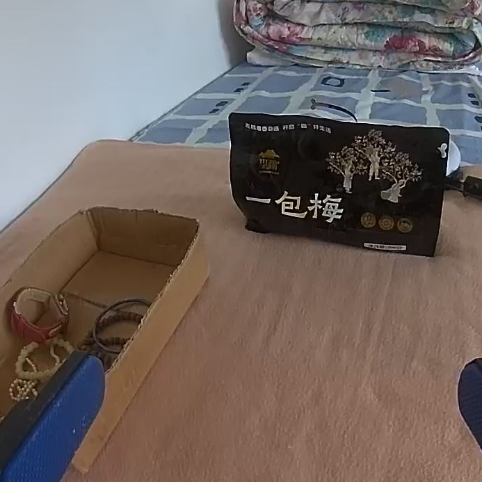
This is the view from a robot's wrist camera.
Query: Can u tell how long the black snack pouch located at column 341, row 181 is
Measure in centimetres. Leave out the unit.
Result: 23.4
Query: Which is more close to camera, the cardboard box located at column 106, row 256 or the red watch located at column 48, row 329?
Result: red watch
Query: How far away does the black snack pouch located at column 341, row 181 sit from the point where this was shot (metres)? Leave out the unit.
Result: 0.449
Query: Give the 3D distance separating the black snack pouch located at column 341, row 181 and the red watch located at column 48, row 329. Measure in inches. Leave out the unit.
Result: 13.2
